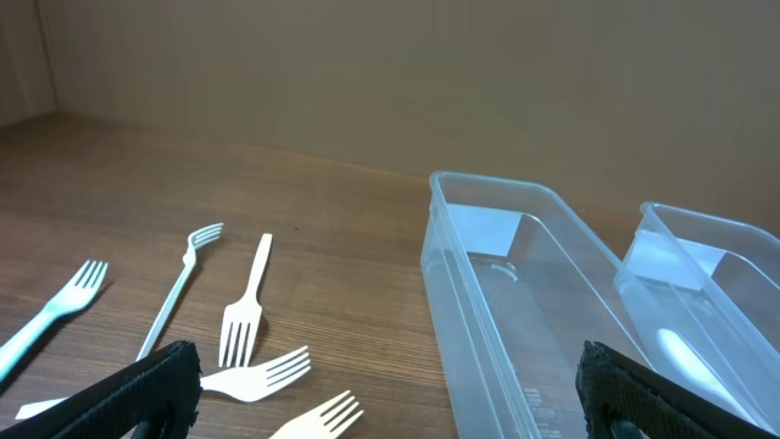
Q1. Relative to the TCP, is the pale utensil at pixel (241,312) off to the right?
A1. No

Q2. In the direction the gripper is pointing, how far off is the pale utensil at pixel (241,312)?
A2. 7 inches

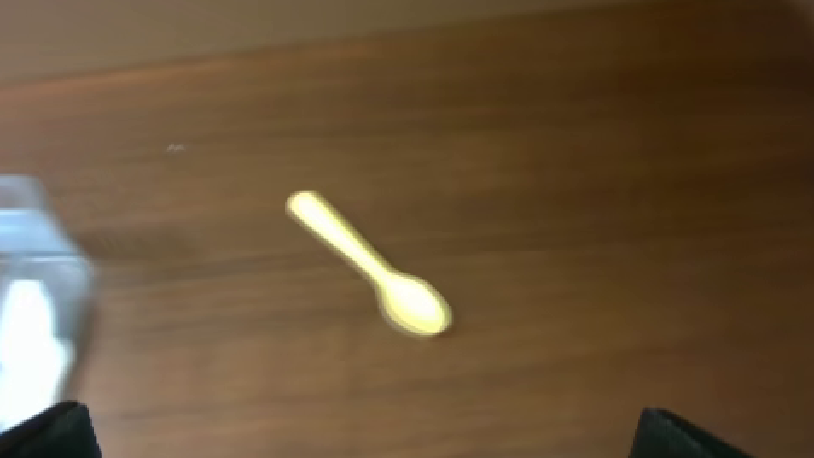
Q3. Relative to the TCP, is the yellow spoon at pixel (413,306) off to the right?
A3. Yes

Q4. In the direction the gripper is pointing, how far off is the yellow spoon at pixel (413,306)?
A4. 11 inches

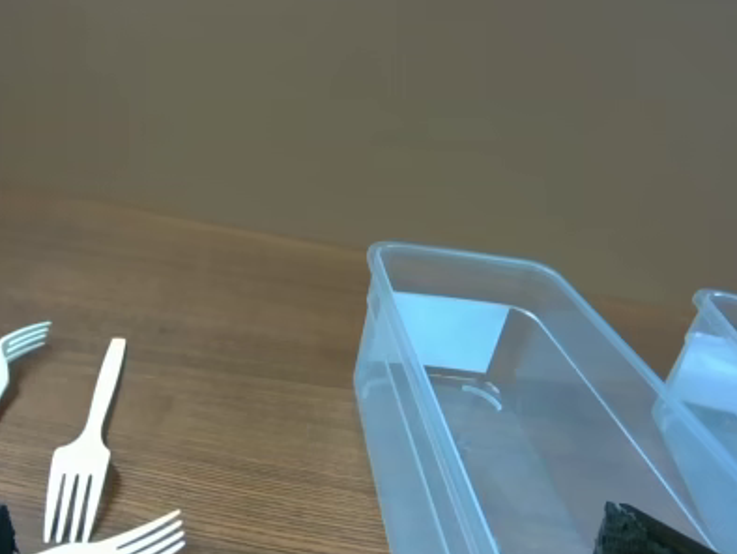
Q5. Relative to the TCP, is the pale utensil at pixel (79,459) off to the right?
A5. No

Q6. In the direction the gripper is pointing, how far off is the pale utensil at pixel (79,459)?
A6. 7 inches

